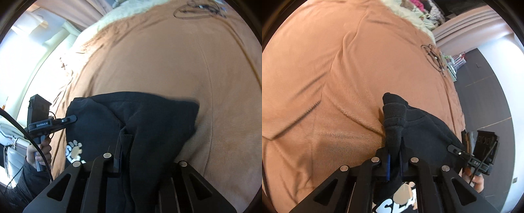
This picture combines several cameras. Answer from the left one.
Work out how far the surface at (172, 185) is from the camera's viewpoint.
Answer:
Close to 48 mm.
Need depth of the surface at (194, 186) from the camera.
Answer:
Roughly 48 mm from the viewpoint.
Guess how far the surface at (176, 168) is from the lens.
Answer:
It's roughly 68 mm from the lens.
